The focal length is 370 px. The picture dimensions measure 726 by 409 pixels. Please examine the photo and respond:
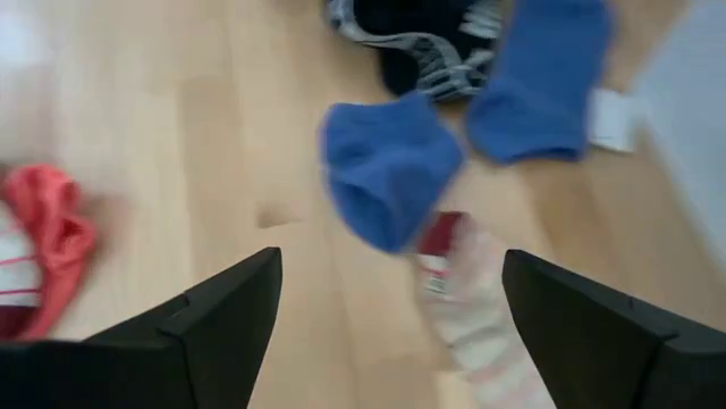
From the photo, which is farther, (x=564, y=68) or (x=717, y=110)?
(x=564, y=68)

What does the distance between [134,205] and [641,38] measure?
1.367ft

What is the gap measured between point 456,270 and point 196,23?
0.291m

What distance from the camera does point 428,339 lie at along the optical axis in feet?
0.802

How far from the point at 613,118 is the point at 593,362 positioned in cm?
26.4

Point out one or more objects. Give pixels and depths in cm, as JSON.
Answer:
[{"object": "blue sock", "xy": [390, 185], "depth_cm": 23.3}, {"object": "striped pale sock", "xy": [465, 306], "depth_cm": 22.9}]

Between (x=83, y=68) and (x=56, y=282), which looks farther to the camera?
(x=83, y=68)

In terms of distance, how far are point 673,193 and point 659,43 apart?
124 mm

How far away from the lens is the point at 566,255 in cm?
25.3

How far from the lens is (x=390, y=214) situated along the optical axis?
9.29 inches

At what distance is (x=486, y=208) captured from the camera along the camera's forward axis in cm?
26.4

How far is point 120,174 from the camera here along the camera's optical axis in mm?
280

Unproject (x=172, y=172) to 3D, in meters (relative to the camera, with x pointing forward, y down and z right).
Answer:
(0.279, -0.024, -0.144)

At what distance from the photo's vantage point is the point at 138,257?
264 mm

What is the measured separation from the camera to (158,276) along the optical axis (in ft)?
0.854

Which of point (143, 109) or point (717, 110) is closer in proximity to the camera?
point (717, 110)

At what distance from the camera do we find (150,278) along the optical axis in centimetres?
26.0

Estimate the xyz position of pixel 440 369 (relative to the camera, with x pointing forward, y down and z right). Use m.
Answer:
(0.240, 0.109, 0.052)
